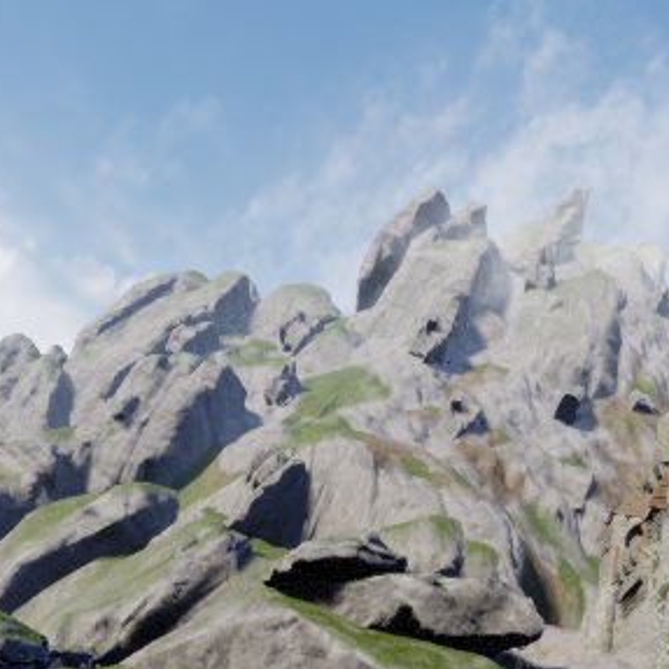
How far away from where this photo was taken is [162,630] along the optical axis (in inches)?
2180

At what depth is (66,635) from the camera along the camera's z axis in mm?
51071

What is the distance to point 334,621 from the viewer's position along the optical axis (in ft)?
153

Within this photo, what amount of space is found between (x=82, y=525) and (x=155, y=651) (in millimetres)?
27219

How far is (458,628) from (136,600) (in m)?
24.1

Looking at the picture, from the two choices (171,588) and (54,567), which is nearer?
(171,588)

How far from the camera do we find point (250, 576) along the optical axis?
61.7m

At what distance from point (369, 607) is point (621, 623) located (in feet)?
76.3

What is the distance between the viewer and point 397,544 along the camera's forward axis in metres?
63.3

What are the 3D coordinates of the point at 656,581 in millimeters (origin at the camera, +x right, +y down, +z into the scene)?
(20930, 16390, 47628)

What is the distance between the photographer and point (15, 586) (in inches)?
2638

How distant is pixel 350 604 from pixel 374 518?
77.7 ft

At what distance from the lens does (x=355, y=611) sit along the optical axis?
48.2m

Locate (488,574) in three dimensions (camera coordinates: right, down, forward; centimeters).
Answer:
(1352, 2156, 6423)

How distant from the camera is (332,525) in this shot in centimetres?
7405

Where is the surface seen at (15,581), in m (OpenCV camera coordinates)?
(-29.84, 23.36, 66.80)

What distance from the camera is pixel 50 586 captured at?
68.7m

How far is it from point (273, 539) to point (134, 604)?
2072cm

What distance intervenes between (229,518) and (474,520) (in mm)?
23796
